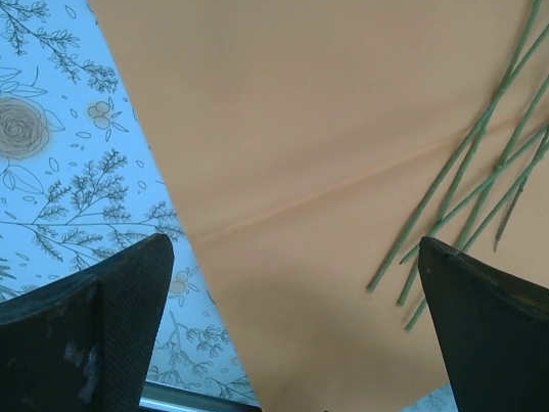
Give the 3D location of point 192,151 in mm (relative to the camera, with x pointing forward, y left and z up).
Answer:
(292, 59, 40)

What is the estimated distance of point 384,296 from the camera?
38.6 centimetres

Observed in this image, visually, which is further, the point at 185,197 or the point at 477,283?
the point at 185,197

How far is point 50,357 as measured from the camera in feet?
0.261

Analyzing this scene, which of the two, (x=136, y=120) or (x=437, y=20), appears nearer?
(x=136, y=120)

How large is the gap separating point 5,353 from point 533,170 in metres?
0.448

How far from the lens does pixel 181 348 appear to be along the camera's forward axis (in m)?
0.340

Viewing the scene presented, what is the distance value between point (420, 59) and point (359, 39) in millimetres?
59

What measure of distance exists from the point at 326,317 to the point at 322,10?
0.858 feet

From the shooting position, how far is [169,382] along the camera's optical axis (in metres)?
0.347

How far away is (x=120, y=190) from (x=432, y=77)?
26.4 cm

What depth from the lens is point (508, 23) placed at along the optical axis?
1.085 ft

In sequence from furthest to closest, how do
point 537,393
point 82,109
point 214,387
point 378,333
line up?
point 378,333 → point 214,387 → point 82,109 → point 537,393

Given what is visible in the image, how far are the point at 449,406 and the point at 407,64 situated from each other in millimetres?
393

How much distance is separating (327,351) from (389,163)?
0.617 ft

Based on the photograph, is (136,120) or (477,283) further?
(136,120)

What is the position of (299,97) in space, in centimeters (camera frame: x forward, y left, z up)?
(30.1, -1.9, 8.2)

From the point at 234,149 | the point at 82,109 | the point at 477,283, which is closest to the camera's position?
the point at 477,283

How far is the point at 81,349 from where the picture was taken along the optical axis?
90mm

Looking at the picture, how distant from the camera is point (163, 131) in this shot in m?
0.282

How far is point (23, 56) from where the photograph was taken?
24.6 cm

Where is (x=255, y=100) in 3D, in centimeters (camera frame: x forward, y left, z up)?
(29.3, 1.4, 7.8)

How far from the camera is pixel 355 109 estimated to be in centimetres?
31.7
